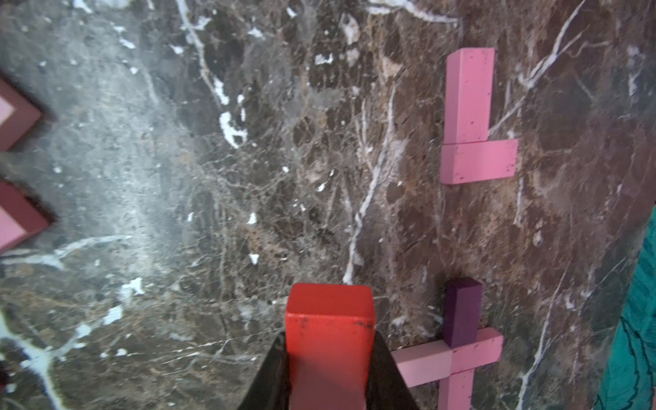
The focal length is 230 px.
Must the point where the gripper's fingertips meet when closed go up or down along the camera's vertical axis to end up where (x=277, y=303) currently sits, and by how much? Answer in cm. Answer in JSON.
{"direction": "down", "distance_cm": 1.9}

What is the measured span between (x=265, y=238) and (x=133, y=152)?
3.72 inches

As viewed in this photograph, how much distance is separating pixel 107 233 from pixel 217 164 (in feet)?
0.255

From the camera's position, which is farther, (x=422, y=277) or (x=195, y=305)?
(x=422, y=277)

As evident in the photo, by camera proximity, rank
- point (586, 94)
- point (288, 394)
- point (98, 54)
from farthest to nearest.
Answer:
point (586, 94) > point (98, 54) > point (288, 394)

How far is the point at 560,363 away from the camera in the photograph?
0.294 m

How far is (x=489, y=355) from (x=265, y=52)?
1.066 feet

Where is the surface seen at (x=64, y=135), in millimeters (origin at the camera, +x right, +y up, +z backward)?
(-146, 39, -129)

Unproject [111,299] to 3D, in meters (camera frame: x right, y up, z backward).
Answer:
(-0.142, -0.055, -0.153)

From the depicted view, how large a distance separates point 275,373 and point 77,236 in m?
0.156

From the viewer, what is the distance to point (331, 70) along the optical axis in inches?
6.19

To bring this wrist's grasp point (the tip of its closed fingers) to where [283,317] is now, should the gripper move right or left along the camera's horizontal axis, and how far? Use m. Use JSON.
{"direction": "left", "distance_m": 0.035}

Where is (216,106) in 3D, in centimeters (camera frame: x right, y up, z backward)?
(-6.9, 6.1, -14.5)

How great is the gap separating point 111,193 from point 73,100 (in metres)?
0.050

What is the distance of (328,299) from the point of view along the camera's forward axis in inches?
3.02

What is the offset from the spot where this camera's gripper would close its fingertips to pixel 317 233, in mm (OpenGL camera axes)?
(-7, 34, -85)

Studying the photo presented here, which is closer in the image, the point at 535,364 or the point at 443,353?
the point at 443,353

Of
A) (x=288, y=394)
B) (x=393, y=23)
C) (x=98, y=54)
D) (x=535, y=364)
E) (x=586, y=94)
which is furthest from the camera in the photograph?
(x=535, y=364)

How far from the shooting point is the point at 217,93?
14.4cm

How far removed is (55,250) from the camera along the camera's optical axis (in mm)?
139

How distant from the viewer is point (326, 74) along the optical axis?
157 millimetres

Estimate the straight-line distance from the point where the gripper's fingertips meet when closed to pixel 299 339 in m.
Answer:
0.025

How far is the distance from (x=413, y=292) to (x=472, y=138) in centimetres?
13.3

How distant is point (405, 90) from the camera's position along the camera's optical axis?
6.81 inches

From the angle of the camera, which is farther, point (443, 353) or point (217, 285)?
point (443, 353)

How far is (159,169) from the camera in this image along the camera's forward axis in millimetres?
144

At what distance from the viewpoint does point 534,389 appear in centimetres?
29.3
